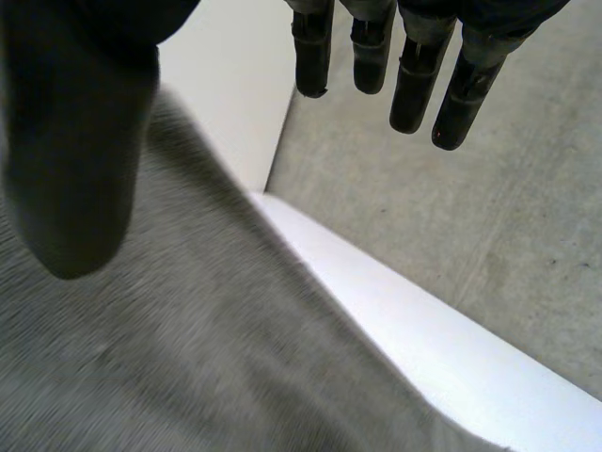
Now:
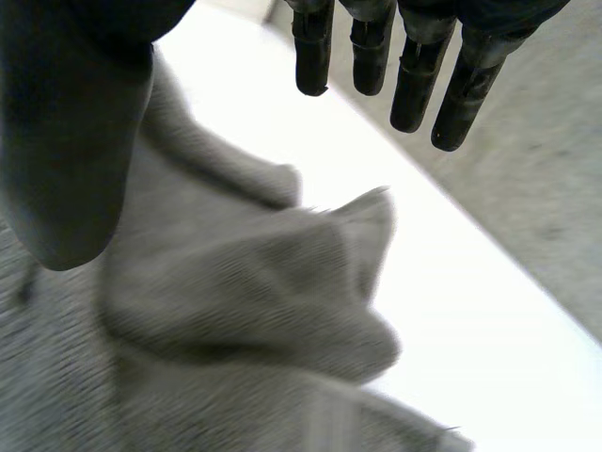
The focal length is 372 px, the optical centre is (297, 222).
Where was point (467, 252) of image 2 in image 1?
[526, 393]
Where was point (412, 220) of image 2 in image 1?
[452, 367]
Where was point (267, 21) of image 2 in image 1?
[266, 189]
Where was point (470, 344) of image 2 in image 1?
out of view
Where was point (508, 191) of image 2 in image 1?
[544, 312]
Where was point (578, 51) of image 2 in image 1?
[557, 171]
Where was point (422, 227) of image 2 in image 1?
[466, 373]
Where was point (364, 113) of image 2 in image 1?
[373, 256]
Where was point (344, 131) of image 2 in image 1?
[358, 280]
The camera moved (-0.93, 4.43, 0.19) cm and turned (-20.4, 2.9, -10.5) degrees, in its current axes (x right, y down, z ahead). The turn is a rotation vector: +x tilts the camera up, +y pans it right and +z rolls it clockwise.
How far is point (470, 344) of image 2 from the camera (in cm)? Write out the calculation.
Match in image 1: out of view, so can't triangulate
Depth by eye ≈ 43.3 cm
